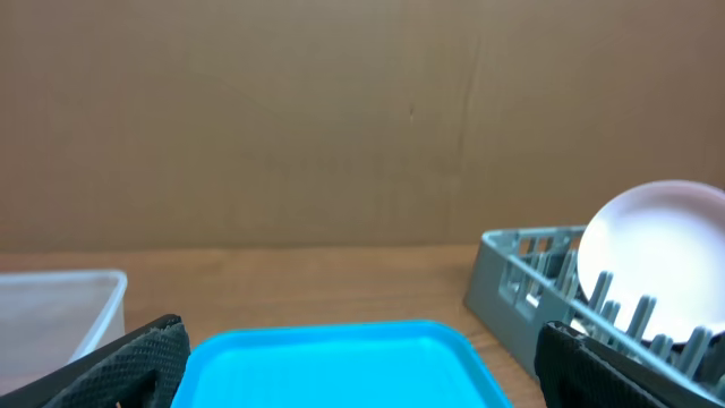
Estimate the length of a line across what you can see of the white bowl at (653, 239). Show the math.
Actual size ≈ 18.7 cm
Edge pixels: (651, 183), (651, 339)
Size in the image = 339 − 183 = 156 px
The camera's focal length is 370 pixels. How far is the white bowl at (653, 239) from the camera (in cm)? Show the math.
Distance = focal length × actual size / size in the image = 370 × 18.7 / 156 = 44.4 cm
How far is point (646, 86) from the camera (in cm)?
69.4
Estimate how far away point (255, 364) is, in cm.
38.0
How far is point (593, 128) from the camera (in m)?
0.701
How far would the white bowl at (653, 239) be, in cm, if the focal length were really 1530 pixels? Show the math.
Distance = focal length × actual size / size in the image = 1530 × 18.7 / 156 = 183.4 cm
